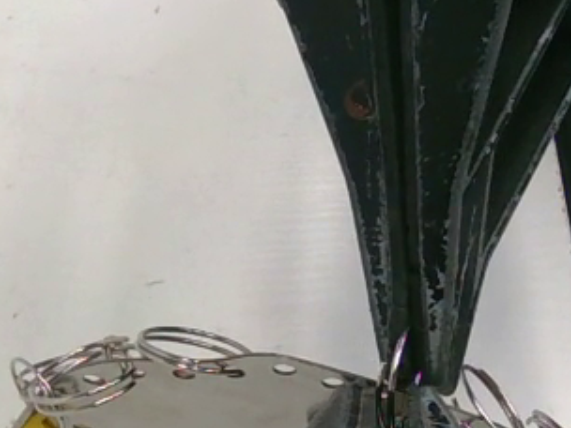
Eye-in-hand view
Looking at this photo, what's the depth of the point at (108, 38) (inches)? Number only. 16.0
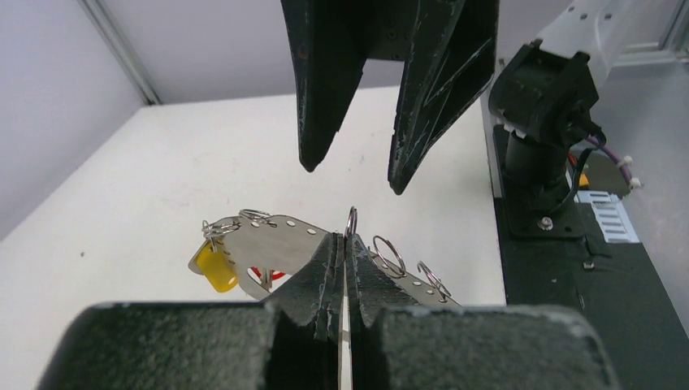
Looking at this photo, what's the depth of the point at (508, 154) (inches)? Number only. 15.7
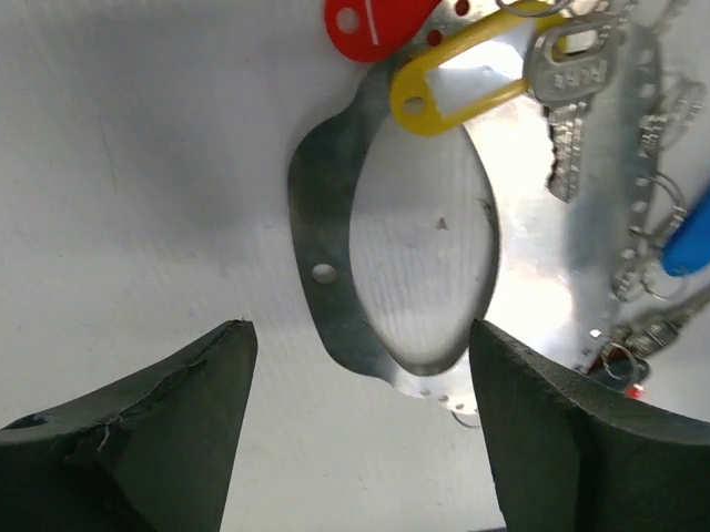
Looking at this photo, what's the depth of the point at (592, 331) (inches)? Number only. 8.0
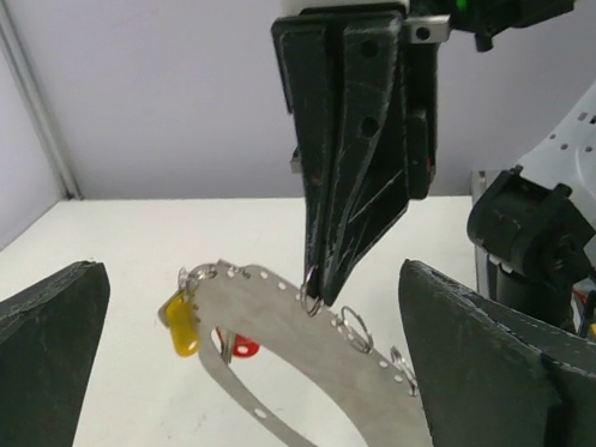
Looking at this photo, what's the depth of the point at (215, 253) (inches)? Number only. 26.8
